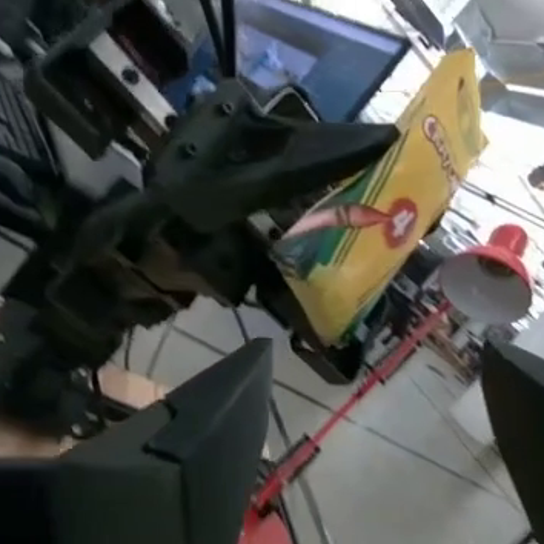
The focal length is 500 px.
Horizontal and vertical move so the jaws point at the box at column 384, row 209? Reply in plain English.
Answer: You'd go 0.4 cm to the right and 2.3 cm up.
